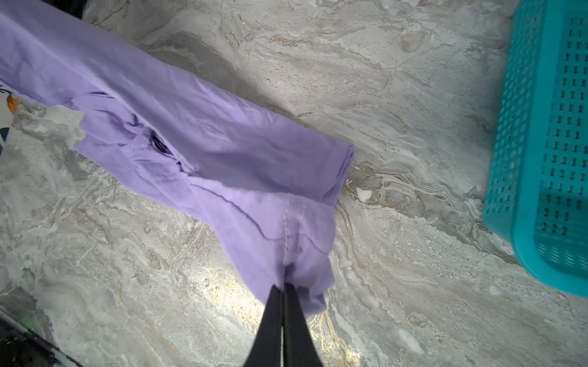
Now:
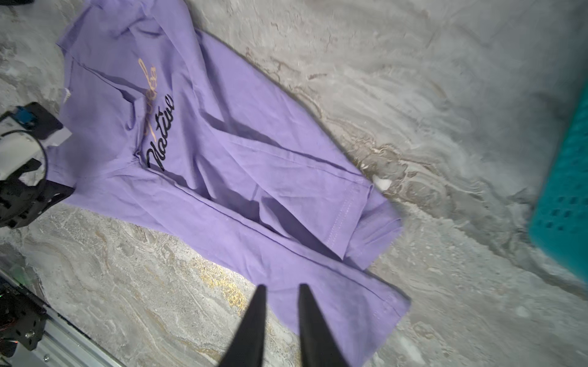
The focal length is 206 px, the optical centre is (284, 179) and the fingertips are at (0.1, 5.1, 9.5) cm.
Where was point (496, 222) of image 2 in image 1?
[459, 216]
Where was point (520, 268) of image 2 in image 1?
[484, 252]
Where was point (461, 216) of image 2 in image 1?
[431, 214]
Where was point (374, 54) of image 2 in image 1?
[346, 96]
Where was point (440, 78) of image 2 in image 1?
[397, 109]
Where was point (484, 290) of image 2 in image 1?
[461, 275]
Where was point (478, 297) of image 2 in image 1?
[456, 282]
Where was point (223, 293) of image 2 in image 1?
[235, 310]
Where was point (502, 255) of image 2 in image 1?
[468, 243]
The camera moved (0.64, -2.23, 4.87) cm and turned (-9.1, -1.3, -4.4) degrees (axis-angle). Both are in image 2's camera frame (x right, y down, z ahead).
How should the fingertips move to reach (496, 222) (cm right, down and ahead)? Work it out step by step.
Same point in image 1: (459, 216)
Lens distortion: small
With the camera's turn undone = (459, 216) rotated by (9.1, 1.3, 4.4) degrees = (461, 197)
Parallax in x = 461 - 496 = -35 px
Pixels from centre = 461 - 284 = 177 px
Depth = (focal length * move right - pixels from centre * move ahead) / parallax = (206 * 0.64 - 177 * 4.87) / (-35) = (131.84 - 861.99) / (-35) = -730.15 / (-35) = 20.9 cm
Right of the camera ~ 21.6 cm
Down from the camera ~ 4.1 cm
Offset = (right, down, depth) - fingertips = (21.6, 4.1, 20.9) - (0.1, 5.1, 9.5) = (21.5, -1.0, 11.4) cm
Between the fingers? no
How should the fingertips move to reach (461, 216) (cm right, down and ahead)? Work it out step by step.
Same point in image 1: (431, 214)
Lens distortion: small
With the camera's turn undone = (431, 214) rotated by (9.1, 1.3, 4.4) degrees = (433, 193)
Parallax in x = 433 - 461 = -28 px
Pixels from centre = 433 - 284 = 149 px
Depth = (focal length * move right - pixels from centre * move ahead) / parallax = (206 * 0.64 - 149 * 4.87) / (-28) = (131.84 - 725.63) / (-28) = -593.79 / (-28) = 21.2 cm
Right of the camera ~ 18.3 cm
Down from the camera ~ 3.6 cm
Offset = (right, down, depth) - fingertips = (18.3, 3.6, 21.2) - (0.1, 5.1, 9.5) = (18.2, -1.5, 11.7) cm
Between the fingers? no
